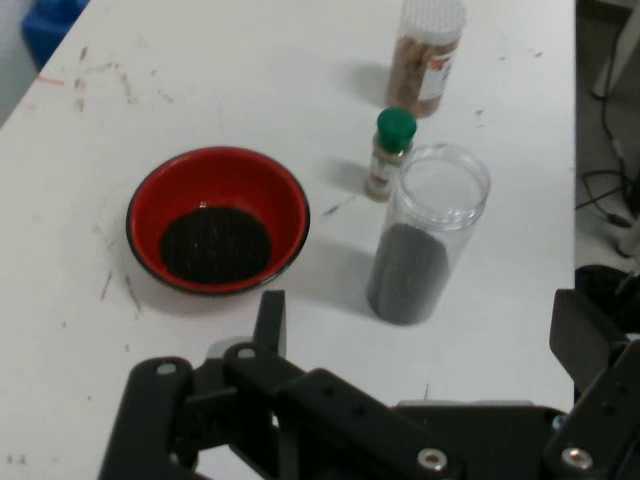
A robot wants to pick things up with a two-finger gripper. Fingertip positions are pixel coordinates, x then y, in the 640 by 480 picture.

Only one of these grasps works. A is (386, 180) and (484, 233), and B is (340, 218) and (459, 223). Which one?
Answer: A

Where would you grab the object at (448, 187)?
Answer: [[379, 185], [491, 224]]

